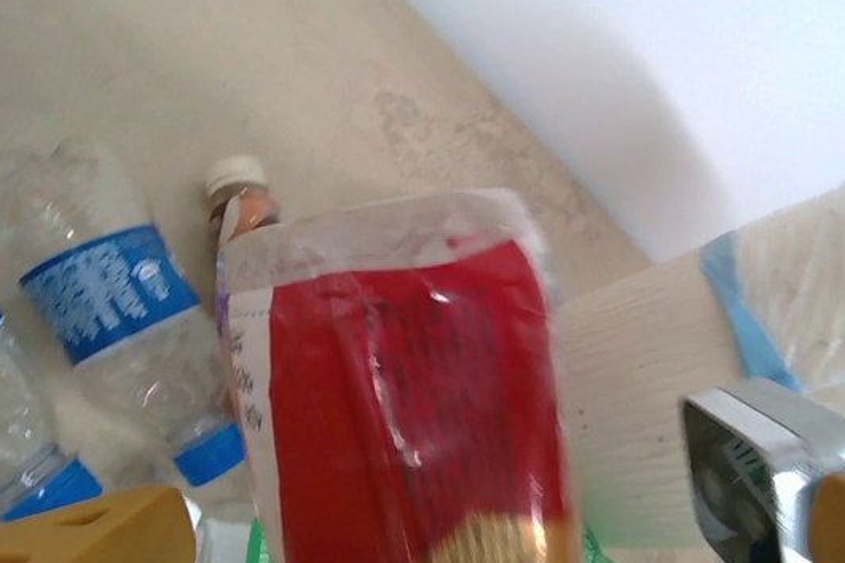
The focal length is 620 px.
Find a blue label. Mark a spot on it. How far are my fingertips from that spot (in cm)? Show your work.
Where the fingertips would meet: at (494, 506), depth ≈ 9.4 cm
Blue label: at (110, 287), depth ≈ 24.9 cm
Ahead = object depth − fingertip depth = 24.9 − 9.4 = 15.5 cm
Right of the fingertips ≈ -15.3 cm
Down from the fingertips ≈ -3.1 cm
Total distance = √(ahead² + right² + down²) = √(15.5² + (-15.3)² + (-3.1)²) = 22.0 cm
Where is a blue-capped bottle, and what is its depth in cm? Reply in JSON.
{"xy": [83, 243], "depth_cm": 24.6}
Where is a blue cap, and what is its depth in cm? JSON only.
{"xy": [217, 452], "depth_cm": 27.3}
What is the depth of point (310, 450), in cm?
9.3
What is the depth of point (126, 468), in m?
0.282
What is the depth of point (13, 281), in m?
0.268
